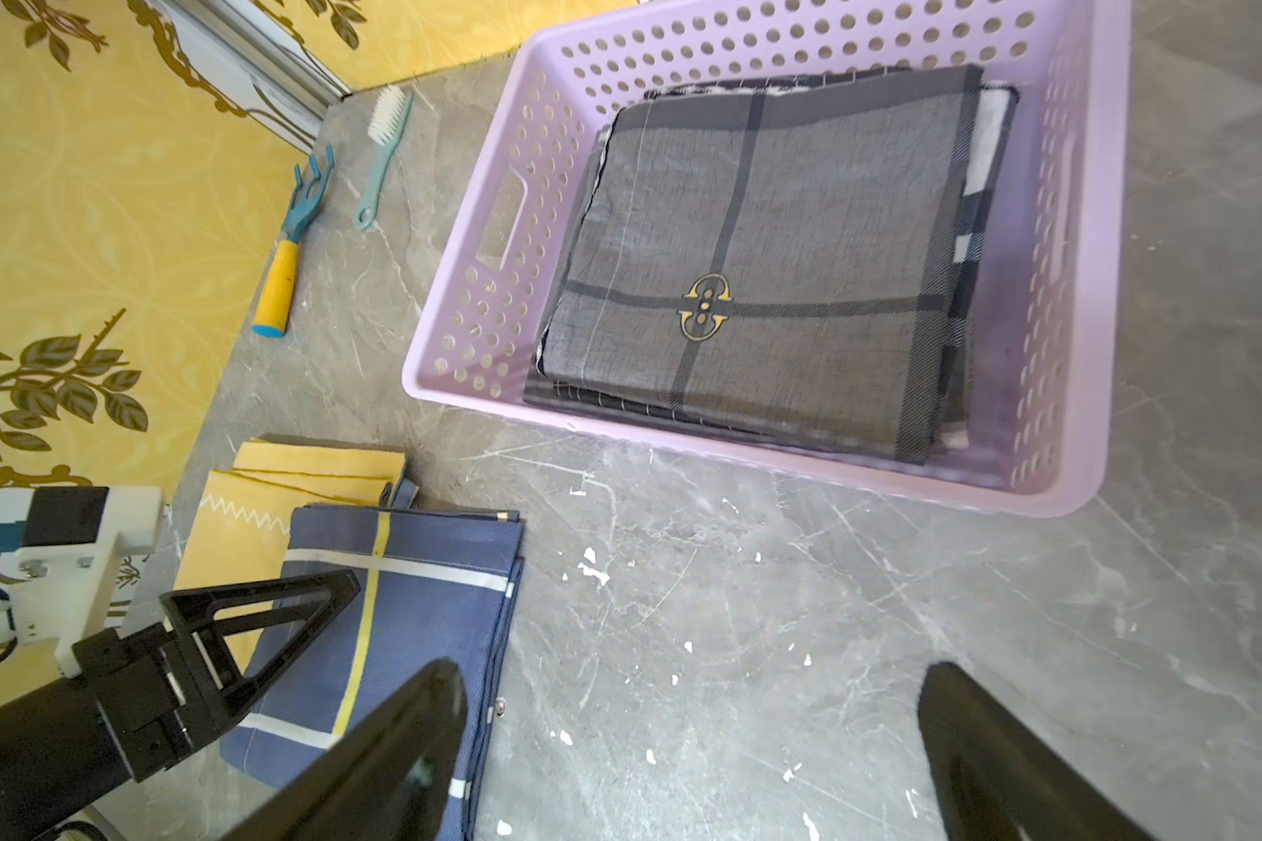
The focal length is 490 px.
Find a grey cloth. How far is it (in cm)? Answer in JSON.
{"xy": [752, 304], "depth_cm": 27.0}
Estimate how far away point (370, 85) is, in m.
0.620
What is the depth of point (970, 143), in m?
0.243
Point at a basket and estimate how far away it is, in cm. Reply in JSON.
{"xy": [1042, 26], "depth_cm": 25.4}
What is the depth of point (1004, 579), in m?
0.228
